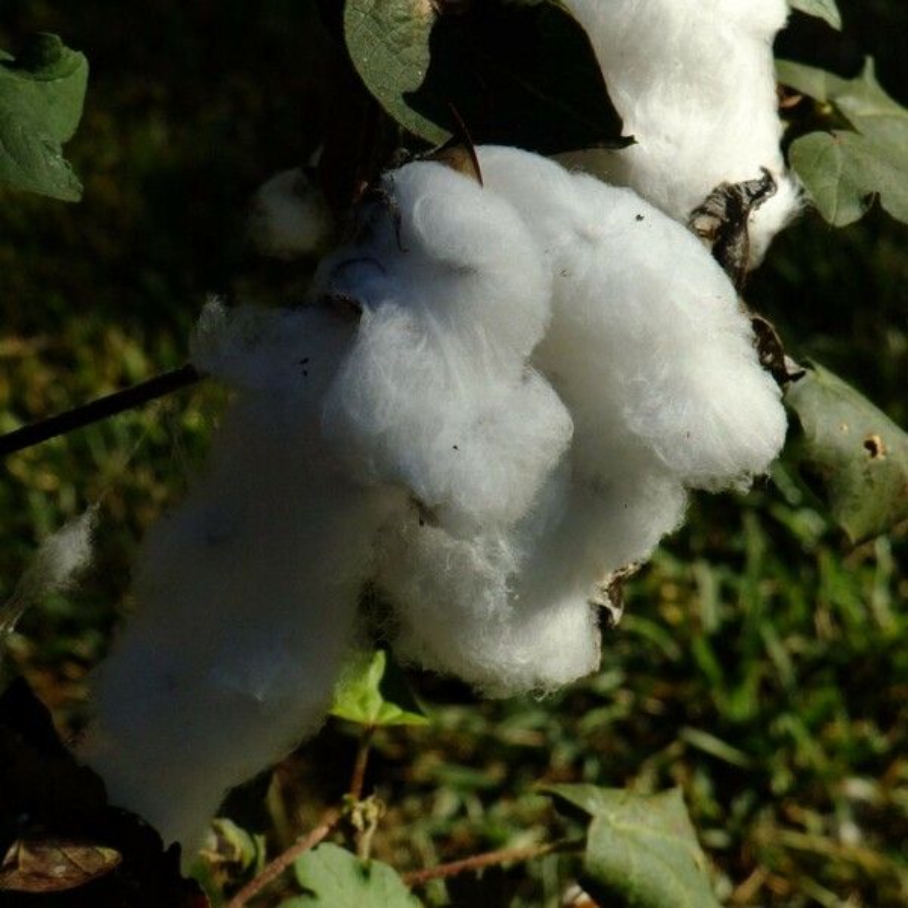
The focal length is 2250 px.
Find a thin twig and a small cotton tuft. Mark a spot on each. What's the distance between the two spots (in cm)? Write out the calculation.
Thin twig: pixel (489, 861), depth ≈ 39.9 cm
Small cotton tuft: pixel (289, 217), depth ≈ 36.0 cm
Difference in the image plane ≈ 11.5 cm
Depth difference = 39.9 − 36.0 = 3.9 cm
Distance = √(difference in the image plane² + depth difference²) = √(11.5² + 3.9²) = 12.1 cm
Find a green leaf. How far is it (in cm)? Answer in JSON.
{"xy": [851, 454], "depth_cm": 35.5}
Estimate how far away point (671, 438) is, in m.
0.300
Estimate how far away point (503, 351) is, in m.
0.295
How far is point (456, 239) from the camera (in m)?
0.291
